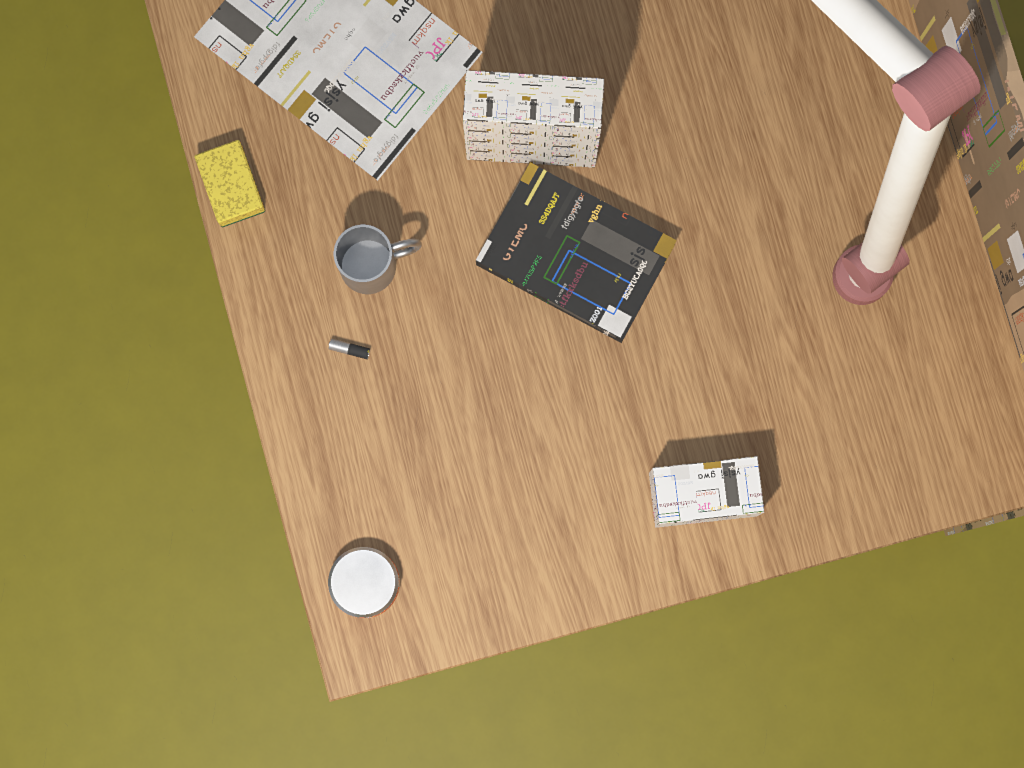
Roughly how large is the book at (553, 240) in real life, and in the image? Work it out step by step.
Physical span ≈ 20.4 cm
Opposite edges: (502, 213), (648, 291)
Span in the image = √((648 − 502)² + (291 − 213)²) = 166 px
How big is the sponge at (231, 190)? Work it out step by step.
Physical span ≈ 9.6 cm
Opposite edges: (216, 147), (242, 219)
Span in the image = √((242 − 216)² + (219 − 147)²) = 77 px
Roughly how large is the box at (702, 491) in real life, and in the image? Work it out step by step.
Physical span ≈ 12.9 cm
Opposite edges: (652, 497), (760, 486)
Span in the image = √((760 − 652)² + (497 − 486)²) = 109 px
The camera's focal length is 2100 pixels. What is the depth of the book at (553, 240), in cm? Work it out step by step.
Distance from the camera = focal length × physical span / span in the image = 2100 × 20.4 / 166 = 258.1 cm
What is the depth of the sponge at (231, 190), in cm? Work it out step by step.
Distance from the camera = focal length × physical span / span in the image = 2100 × 9.6 / 77 = 261.8 cm
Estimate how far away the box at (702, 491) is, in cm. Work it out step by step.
Distance from the camera = focal length × physical span / span in the image = 2100 × 12.9 / 109 = 248.5 cm
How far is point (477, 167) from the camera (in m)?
2.62
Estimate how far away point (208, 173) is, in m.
2.59
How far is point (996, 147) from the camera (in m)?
2.44
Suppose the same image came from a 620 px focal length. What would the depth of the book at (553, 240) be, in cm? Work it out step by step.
Distance from the camera = focal length × physical span / span in the image = 620 × 20.4 / 166 = 76.2 cm
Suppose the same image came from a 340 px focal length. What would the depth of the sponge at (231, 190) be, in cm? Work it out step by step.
Distance from the camera = focal length × physical span / span in the image = 340 × 9.6 / 77 = 42.4 cm
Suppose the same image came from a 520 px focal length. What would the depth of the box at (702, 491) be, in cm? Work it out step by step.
Distance from the camera = focal length × physical span / span in the image = 520 × 12.9 / 109 = 61.5 cm
